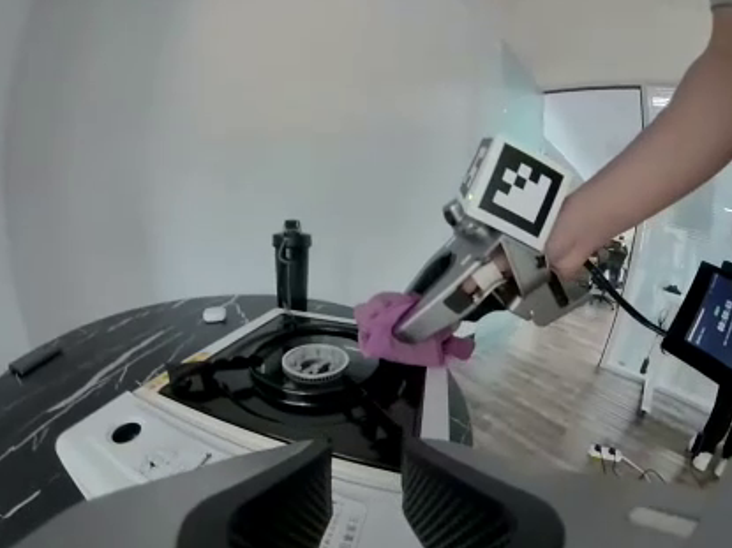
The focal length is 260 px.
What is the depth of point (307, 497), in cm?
7.7
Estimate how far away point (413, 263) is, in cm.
143.4
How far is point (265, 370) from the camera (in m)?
0.237
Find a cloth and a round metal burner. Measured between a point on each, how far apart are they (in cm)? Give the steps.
Cloth: at (376, 318), depth ≈ 24.7 cm
Round metal burner: at (309, 365), depth ≈ 26.9 cm
Difference across the image ≈ 8.5 cm
Depth difference = 26.9 - 24.7 = 2.2 cm
Distance = √(difference across the image² + depth difference²) = √(8.5² + 2.2²) = 8.8 cm
